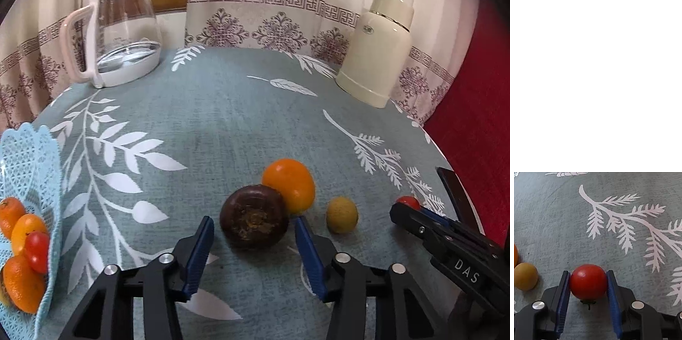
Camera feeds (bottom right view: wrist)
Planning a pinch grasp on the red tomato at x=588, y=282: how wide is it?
Roughly 1.1 inches.
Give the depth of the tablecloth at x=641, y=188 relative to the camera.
It's 8.0 inches away.
